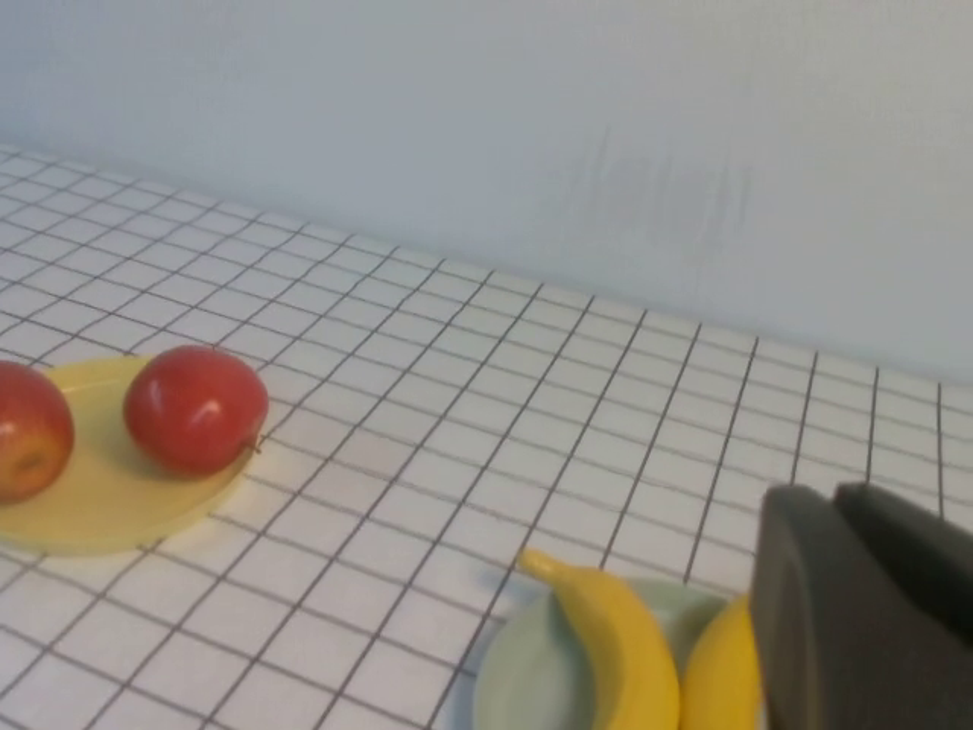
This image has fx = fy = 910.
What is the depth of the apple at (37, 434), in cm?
51.5
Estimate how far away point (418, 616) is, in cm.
49.4
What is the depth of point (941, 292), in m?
0.71
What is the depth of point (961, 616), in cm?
8.4
